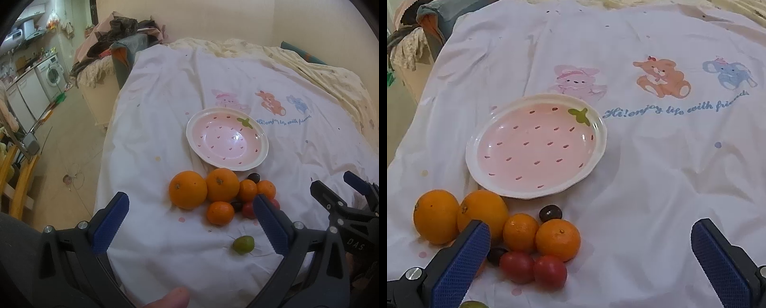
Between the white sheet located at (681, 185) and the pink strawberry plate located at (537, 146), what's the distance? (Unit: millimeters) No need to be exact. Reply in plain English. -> Going straight from the white sheet located at (681, 185) to the pink strawberry plate located at (537, 146) covers 206 mm.
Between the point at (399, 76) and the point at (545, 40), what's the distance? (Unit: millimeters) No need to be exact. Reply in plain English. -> Going straight from the point at (399, 76) to the point at (545, 40) covers 727 mm.
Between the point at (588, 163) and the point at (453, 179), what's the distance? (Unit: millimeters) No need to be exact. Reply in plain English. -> Going straight from the point at (588, 163) to the point at (453, 179) covers 186 mm.
